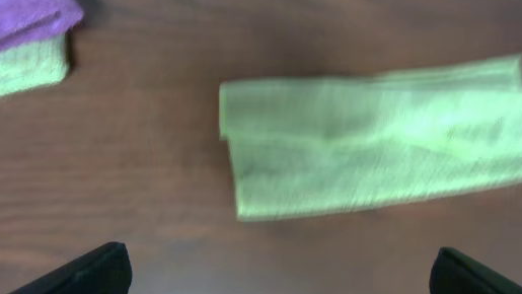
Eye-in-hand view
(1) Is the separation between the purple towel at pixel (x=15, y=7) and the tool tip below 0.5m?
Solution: Yes
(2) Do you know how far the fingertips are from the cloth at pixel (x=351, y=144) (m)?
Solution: Approximately 0.220m.
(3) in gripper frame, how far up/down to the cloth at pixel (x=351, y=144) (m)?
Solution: 0.060m down.
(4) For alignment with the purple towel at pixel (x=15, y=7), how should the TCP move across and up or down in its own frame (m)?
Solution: 0.193m left, 0.058m up.
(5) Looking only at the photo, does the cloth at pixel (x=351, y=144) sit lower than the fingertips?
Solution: No.
